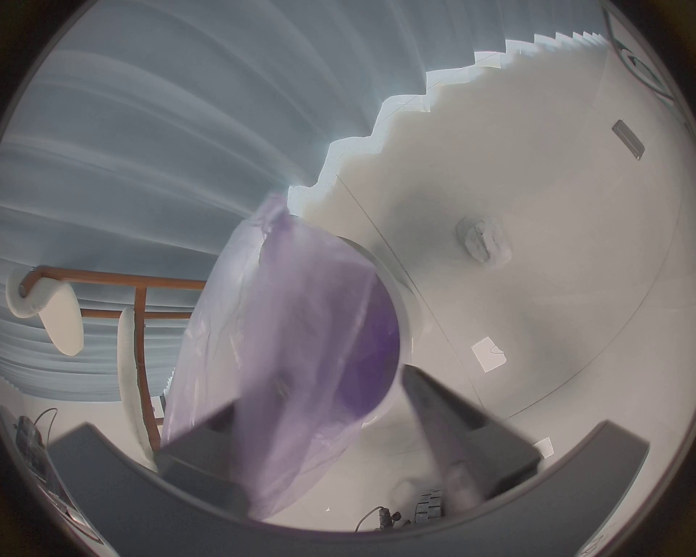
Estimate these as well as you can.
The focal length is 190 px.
the point at (234, 223) to the point at (346, 223) depth separation - 73 mm
depth excess of the point at (374, 153) over the point at (463, 285) - 134 mm
the point at (374, 153) distance from the point at (463, 285) - 402 mm
extra depth of the point at (348, 228) over the point at (443, 353) - 152 mm
the point at (195, 257) camera range - 536 mm
